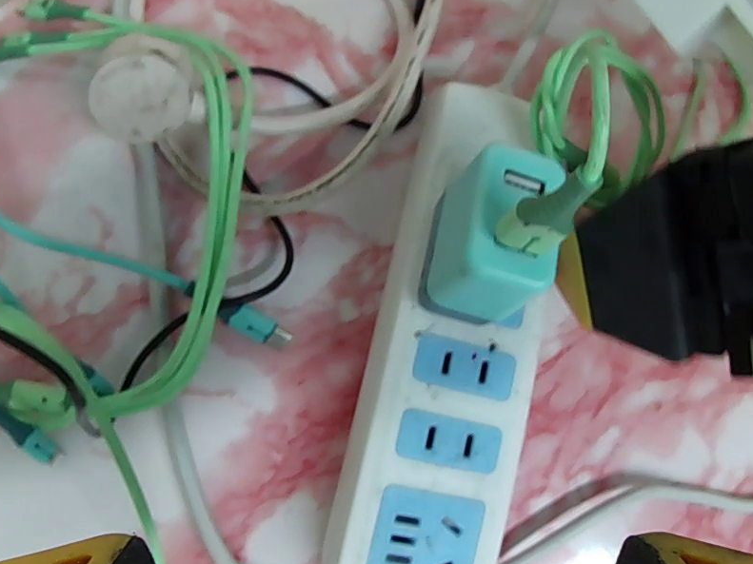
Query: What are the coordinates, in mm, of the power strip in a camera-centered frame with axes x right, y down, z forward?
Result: (-6, 58, 186)
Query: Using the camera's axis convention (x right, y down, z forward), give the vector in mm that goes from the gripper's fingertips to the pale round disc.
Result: (-73, -98, 101)
